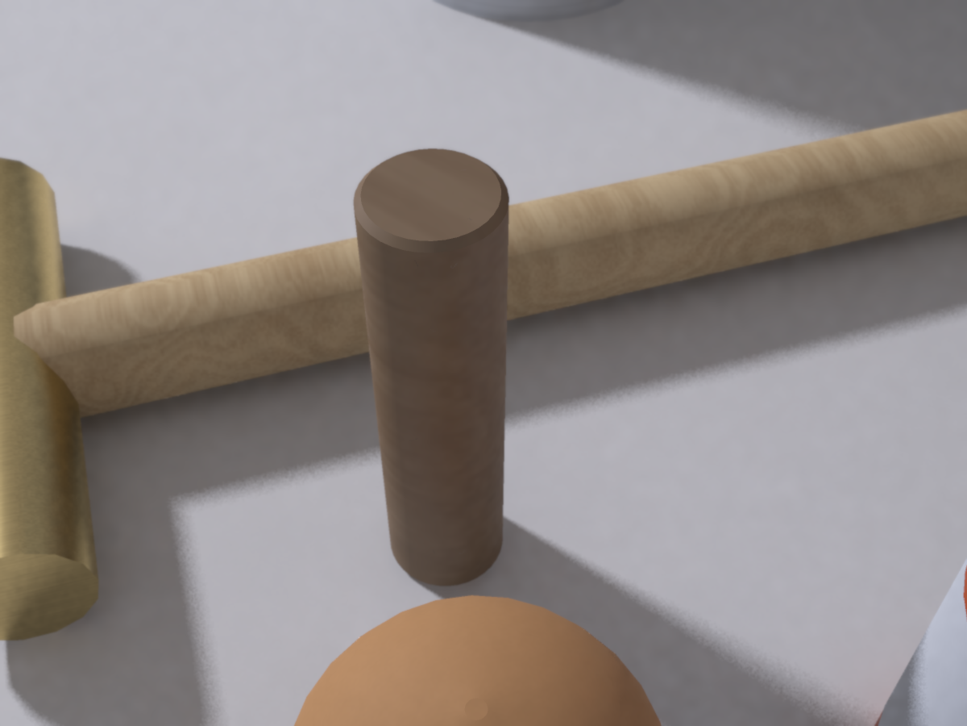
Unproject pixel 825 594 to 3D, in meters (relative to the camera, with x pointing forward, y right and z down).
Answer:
(0.227, 0.065, 0.044)

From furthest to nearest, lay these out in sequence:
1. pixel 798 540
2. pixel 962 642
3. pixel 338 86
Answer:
1. pixel 338 86
2. pixel 798 540
3. pixel 962 642

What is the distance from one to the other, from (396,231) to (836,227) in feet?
0.472

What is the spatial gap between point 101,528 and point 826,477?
14.6 cm

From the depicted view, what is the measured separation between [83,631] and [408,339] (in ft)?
0.310

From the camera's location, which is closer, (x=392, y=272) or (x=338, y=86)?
(x=392, y=272)

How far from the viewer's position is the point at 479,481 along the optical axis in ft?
0.675

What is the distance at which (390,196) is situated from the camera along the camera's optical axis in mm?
168

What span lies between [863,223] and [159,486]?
6.53 inches

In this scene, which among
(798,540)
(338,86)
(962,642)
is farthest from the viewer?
(338,86)

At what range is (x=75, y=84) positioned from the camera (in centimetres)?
33.4

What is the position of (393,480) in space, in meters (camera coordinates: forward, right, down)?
(0.208, -0.016, 0.020)

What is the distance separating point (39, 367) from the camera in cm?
23.4

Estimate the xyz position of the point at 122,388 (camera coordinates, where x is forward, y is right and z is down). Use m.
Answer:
(0.242, -0.073, 0.005)

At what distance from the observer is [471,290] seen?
0.170 meters

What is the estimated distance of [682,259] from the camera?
0.265 m

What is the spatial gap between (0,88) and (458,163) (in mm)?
211

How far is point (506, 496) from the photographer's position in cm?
24.2

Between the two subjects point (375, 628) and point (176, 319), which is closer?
point (375, 628)

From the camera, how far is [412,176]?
0.561ft

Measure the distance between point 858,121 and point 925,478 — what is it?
11.8 cm

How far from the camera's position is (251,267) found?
24.9 cm
